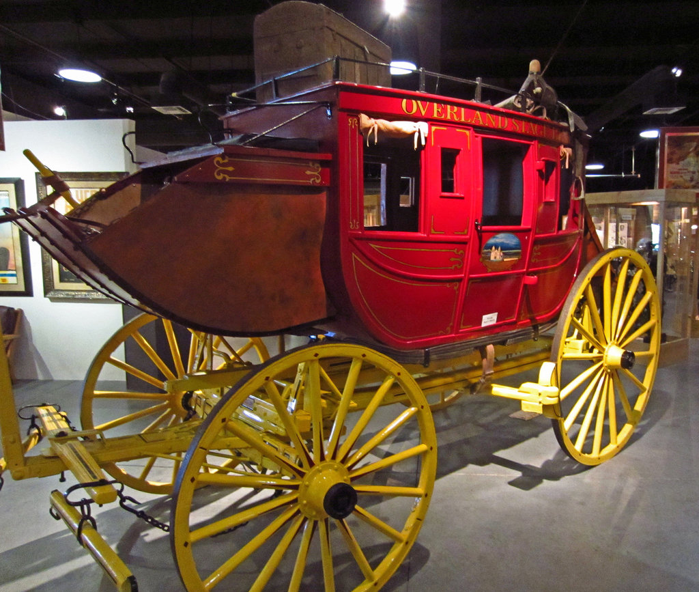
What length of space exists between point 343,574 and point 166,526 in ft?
2.51

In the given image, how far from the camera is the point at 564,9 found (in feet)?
16.9

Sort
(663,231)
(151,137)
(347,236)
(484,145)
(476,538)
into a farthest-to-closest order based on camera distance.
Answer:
1. (151,137)
2. (663,231)
3. (484,145)
4. (476,538)
5. (347,236)

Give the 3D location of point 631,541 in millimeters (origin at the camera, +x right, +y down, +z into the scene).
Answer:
(1304, 1135, 2451)

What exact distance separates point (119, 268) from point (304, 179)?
29.5 inches

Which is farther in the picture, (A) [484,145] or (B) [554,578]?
(A) [484,145]

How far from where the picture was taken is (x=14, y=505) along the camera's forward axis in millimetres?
2811

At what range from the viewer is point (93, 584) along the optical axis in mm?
2201

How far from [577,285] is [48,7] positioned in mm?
5331

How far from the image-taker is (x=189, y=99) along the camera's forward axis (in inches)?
261

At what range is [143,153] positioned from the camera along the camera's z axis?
4605mm

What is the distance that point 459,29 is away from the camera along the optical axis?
17.2 ft

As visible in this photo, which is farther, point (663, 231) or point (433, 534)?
point (663, 231)

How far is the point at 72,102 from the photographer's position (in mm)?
8141

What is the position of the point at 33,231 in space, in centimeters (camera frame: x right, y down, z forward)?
(-121, -24, 202)

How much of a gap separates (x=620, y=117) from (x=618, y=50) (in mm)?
3494

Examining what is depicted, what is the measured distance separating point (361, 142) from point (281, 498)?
136cm

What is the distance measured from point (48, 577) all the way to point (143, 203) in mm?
1714

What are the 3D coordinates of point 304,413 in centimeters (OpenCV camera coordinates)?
(-17, 45, 201)

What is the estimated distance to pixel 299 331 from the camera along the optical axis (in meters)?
2.25

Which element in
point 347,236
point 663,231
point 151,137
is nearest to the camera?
point 347,236

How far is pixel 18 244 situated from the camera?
4695 millimetres

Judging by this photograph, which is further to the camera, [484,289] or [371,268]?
[484,289]
